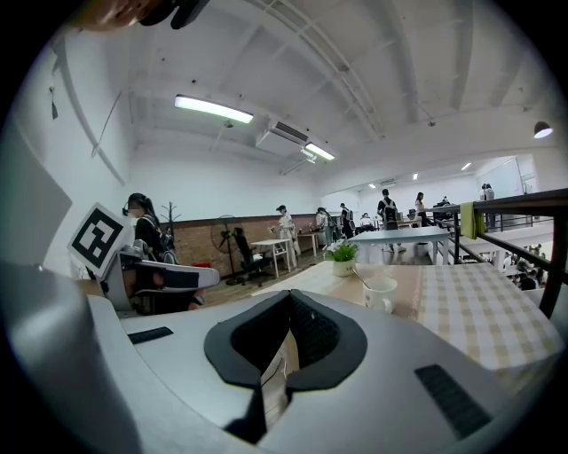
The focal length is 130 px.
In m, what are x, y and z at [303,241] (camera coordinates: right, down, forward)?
(0.539, 0.507, 4.639)

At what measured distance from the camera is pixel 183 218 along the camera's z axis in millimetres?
2371

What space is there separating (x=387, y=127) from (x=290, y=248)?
4.230m

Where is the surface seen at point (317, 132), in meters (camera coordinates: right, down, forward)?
(0.753, -2.488, 3.058)

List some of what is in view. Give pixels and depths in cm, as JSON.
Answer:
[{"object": "cup", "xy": [380, 294], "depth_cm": 28.4}, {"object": "small potted plant", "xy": [342, 257], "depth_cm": 62.6}]

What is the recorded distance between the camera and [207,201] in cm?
270.8

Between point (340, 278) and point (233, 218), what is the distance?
2965 millimetres

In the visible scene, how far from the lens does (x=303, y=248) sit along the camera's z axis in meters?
4.617

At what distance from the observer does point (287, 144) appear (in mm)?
2562

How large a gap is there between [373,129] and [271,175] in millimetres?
3179

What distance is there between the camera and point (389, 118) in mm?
2332

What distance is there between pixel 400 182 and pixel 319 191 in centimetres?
296.1

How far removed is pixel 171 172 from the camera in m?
2.186

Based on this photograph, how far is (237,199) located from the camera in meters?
3.171

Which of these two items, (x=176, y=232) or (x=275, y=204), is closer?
(x=176, y=232)

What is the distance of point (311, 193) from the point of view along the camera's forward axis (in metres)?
4.949

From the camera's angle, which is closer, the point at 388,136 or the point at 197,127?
the point at 197,127

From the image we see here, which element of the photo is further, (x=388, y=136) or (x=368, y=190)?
(x=368, y=190)
